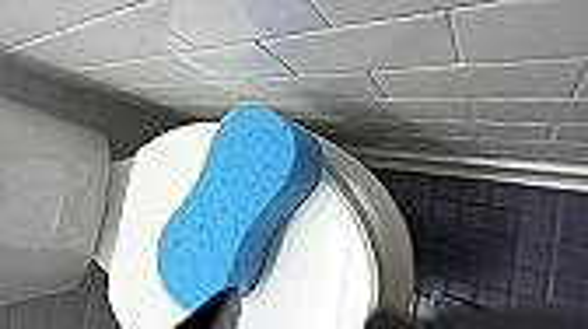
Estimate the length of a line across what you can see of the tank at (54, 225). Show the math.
True span ≈ 34.5 cm
Edges: (54, 117), (54, 292)
Span in pixels = 292 - 117 = 175 px
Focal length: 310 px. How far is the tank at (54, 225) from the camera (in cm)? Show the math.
Depth = focal length * true span / span in pixels = 310 * 34.5 / 175 = 61.1 cm
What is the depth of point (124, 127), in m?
0.800
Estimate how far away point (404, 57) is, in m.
0.255
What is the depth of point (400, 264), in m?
0.313
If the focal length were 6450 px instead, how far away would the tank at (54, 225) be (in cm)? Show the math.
Depth = focal length * true span / span in pixels = 6450 * 34.5 / 175 = 1271.6 cm
